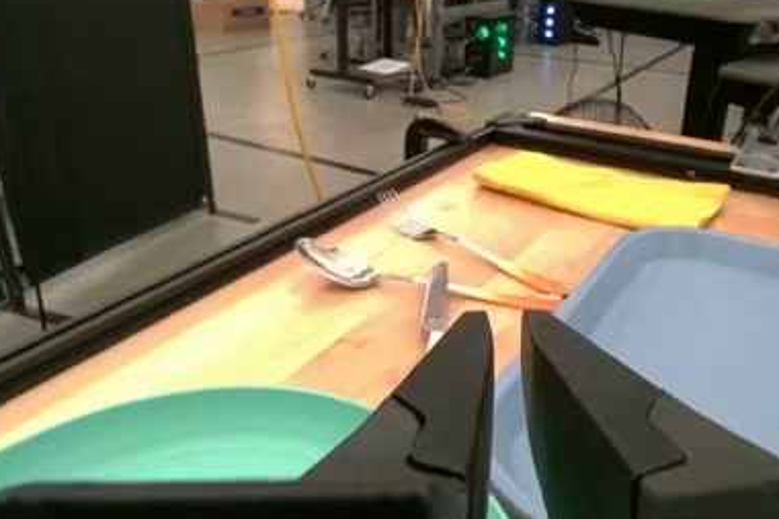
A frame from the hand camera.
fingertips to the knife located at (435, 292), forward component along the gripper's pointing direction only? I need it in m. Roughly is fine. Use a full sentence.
Looking down the gripper's axis, the fingertips are behind the knife located at (435, 292) by 0.33 metres.
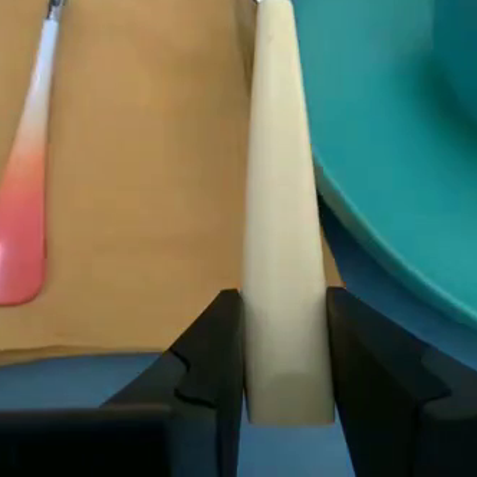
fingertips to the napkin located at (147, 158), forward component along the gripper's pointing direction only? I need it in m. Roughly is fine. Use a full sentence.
Looking down the gripper's axis, the fingertips are behind the napkin located at (147, 158) by 0.08 metres.
